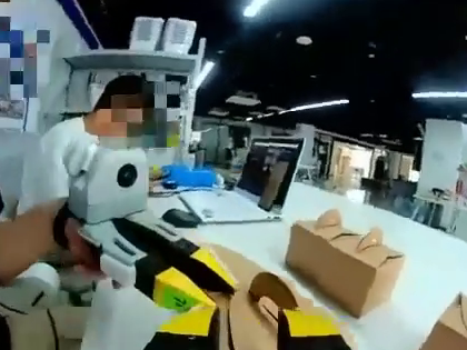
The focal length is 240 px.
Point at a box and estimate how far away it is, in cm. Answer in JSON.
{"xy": [349, 266], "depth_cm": 29.5}
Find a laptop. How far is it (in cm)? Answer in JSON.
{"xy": [258, 197], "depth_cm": 80.3}
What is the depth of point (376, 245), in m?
0.317
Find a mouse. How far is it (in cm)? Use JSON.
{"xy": [177, 217], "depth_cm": 55.4}
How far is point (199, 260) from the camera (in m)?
0.195
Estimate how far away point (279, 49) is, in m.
3.092
